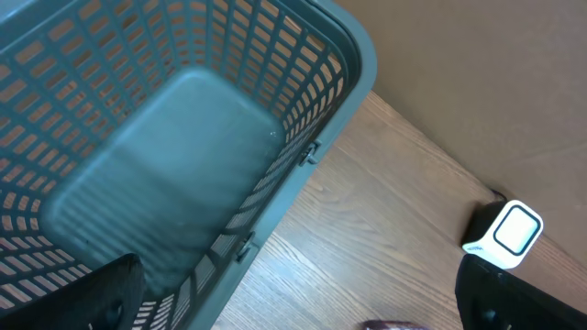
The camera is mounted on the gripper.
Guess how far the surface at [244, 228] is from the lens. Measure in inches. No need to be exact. About 11in.
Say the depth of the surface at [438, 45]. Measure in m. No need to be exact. Approximately 0.51m.
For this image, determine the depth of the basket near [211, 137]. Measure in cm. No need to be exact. It's 52cm away.
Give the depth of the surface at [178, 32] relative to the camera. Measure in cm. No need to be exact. Maybe 44cm.
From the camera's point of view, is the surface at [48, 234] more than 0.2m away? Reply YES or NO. YES
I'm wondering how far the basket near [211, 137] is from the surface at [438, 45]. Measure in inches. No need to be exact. 17in or so.
